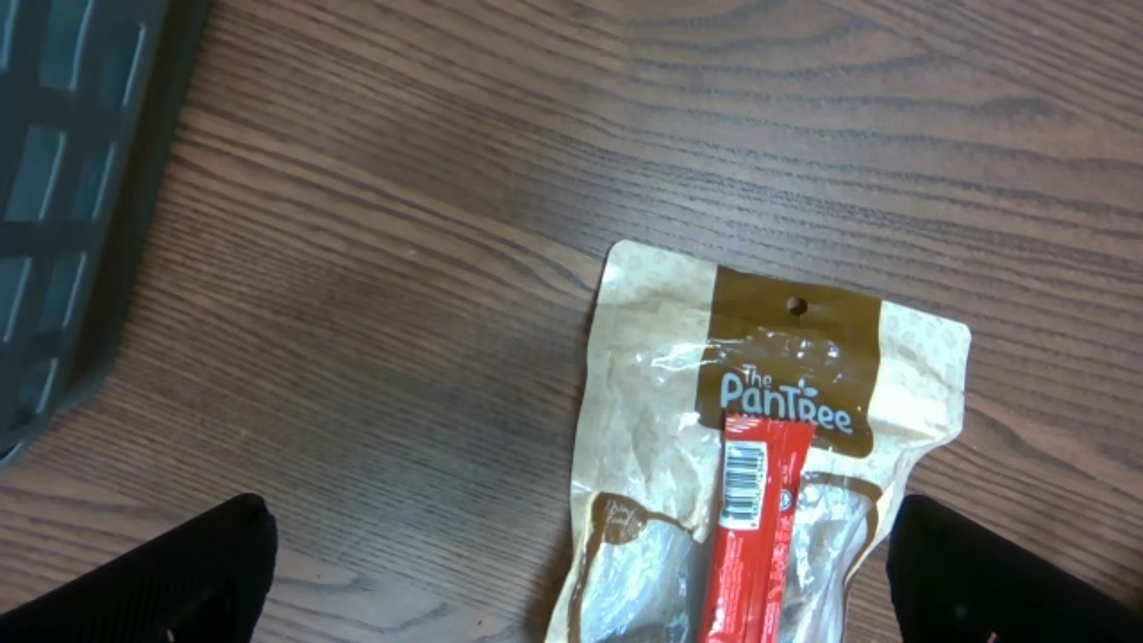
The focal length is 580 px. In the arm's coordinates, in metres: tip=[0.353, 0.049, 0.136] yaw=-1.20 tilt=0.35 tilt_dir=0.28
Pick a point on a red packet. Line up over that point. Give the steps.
Red packet: pixel (763, 443)
Spot straight below the gripper: (558, 366)
Gap right in the image ≈ 0.076 m
Gap up in the image ≈ -0.023 m
Image right, in the arm's axes = (cos(yaw), sin(yaw)) = (cos(-1.20), sin(-1.20)) = (0.362, -0.932)
Image up, in the arm's axes = (-sin(yaw), cos(yaw)) = (0.932, 0.362)
Move = gap right × image right + gap up × image up = 0.076 × (0.362, -0.932) + (-0.023) × (0.932, 0.362) = (0.006, -0.079) m
Target = tip + move = (0.353, 0.049) + (0.006, -0.079) = (0.359, -0.030) m
Distance to move = √(0.006² + (-0.079)²) = 0.079 m
Already lined up (within 0.02 m)? 0.079 ≥ 0.02, so no
